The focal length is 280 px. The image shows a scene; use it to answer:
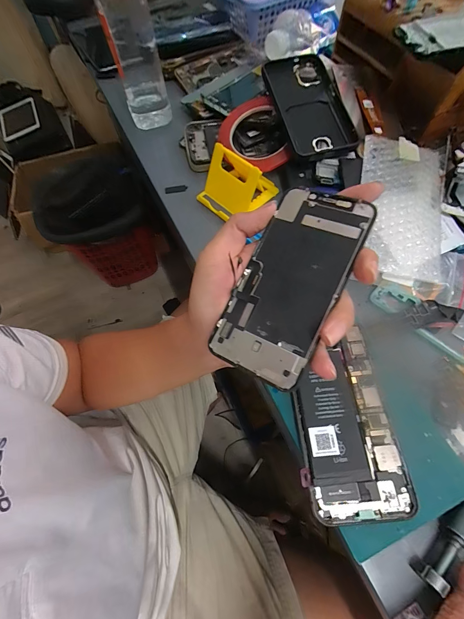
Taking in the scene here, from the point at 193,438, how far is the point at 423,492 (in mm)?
377

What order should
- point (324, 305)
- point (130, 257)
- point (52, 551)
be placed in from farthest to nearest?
point (130, 257), point (52, 551), point (324, 305)

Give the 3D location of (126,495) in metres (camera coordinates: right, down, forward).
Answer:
(-0.124, 0.218, 0.333)

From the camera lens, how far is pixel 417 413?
0.764 ft

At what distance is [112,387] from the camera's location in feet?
1.055

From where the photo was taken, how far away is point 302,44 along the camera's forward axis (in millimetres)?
434

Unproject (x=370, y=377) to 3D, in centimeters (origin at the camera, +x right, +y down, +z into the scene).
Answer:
(11.8, 5.8, 24.1)

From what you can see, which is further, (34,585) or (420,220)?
(420,220)

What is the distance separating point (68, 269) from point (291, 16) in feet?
3.675

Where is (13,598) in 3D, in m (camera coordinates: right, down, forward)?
(-0.146, 0.193, 0.189)

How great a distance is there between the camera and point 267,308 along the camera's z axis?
20.6 cm

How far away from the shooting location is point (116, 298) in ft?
3.840

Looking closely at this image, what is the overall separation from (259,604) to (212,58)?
2.607ft

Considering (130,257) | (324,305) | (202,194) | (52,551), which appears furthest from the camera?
(130,257)

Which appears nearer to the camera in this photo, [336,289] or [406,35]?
[336,289]

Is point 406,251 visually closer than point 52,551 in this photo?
No

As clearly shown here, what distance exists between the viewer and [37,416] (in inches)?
10.51

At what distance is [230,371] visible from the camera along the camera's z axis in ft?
2.715

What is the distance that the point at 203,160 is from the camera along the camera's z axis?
374 millimetres

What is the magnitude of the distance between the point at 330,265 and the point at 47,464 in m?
0.298

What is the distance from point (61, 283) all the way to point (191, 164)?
3.285 feet

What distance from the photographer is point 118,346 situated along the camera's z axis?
330mm

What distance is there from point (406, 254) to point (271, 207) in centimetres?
15.9
